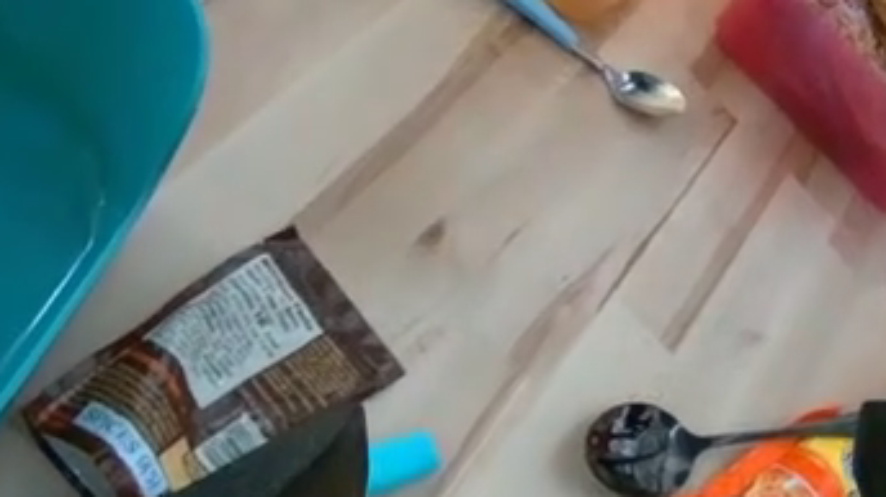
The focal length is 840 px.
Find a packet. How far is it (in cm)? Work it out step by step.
Pixel: (256, 351)
Endpoints: (70, 480), (345, 297)
Size in the image = sqrt((345 - 70)^2 + (480 - 297)^2) = 330 px
Actual size: about 12.2 cm
Depth = focal length * actual size / size in the image = 840 * 12.2 / 330 = 31.1 cm
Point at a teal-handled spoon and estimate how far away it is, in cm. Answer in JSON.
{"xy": [640, 91], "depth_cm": 45.1}
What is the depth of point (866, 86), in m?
0.466
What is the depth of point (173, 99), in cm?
23.9
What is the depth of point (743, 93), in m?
0.504
